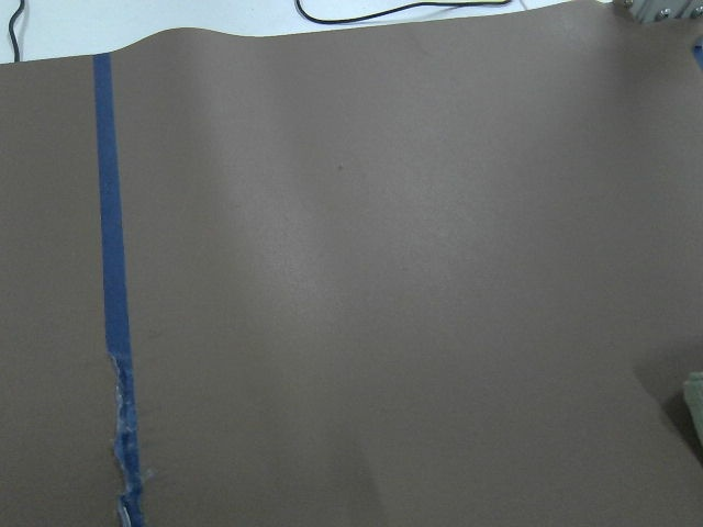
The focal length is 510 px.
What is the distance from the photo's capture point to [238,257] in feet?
0.822

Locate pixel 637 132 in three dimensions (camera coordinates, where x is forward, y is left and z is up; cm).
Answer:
(32.0, -17.9, 8.4)

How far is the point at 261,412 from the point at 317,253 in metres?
0.082

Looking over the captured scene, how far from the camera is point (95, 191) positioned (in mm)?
262

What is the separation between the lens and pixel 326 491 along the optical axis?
20.2 centimetres

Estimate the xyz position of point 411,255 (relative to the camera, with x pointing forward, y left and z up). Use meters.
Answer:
(0.260, -0.030, 0.006)

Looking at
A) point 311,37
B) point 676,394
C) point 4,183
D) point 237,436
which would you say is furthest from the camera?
point 311,37

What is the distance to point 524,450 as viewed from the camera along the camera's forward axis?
0.706ft

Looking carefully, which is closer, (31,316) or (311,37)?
(31,316)

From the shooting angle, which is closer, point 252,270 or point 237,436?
point 237,436

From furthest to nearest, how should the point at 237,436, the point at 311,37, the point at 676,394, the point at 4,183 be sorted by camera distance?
the point at 311,37 → the point at 4,183 → the point at 676,394 → the point at 237,436

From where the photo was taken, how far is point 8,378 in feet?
0.696

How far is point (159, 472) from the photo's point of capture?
0.199 meters

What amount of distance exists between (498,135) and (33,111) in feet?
0.877

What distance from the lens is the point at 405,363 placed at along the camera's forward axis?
23.1 cm

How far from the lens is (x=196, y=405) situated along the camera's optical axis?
0.214m

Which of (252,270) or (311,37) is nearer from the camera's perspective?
(252,270)

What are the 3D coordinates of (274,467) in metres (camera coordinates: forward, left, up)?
(0.204, 0.031, -0.080)

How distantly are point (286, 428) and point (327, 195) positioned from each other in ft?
0.403

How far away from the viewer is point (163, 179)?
10.60 inches

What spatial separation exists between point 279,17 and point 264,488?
46.4 centimetres

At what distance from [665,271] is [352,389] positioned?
0.177m

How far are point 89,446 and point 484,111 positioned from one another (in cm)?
27.6
